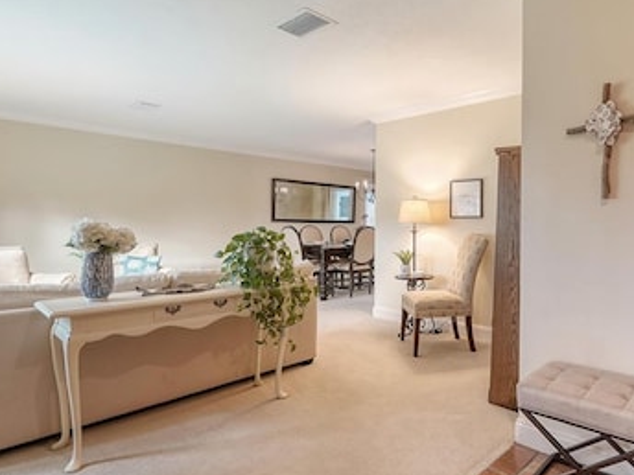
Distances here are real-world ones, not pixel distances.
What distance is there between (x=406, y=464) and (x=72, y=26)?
3.30 metres

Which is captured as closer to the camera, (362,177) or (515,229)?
(515,229)

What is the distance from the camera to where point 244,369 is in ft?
10.5

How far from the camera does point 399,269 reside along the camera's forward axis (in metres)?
4.92

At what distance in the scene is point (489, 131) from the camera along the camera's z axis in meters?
3.93

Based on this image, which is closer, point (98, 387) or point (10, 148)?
point (98, 387)

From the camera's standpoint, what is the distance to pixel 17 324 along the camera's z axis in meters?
2.52

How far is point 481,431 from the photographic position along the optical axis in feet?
7.22

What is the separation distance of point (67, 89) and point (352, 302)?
3.98 meters

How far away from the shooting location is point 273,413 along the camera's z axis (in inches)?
106

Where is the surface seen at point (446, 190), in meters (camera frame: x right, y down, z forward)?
(1.42, -0.50, 4.36)

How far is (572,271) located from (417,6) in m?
1.73

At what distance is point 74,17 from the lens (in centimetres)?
300

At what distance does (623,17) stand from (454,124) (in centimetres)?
265

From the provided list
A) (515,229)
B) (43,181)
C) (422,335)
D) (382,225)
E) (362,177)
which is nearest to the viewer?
(515,229)

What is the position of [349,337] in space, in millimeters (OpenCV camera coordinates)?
(375, 987, 4258)

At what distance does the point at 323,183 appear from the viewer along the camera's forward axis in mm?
8651

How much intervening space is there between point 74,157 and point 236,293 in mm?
4366

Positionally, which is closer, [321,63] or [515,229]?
[515,229]

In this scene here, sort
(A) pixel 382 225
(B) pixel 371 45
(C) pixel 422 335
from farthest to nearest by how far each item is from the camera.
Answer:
1. (A) pixel 382 225
2. (C) pixel 422 335
3. (B) pixel 371 45

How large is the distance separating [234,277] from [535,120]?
2023 mm

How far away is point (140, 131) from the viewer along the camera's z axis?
255 inches

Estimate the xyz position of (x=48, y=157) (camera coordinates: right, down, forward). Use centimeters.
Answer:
(-308, -98, 605)
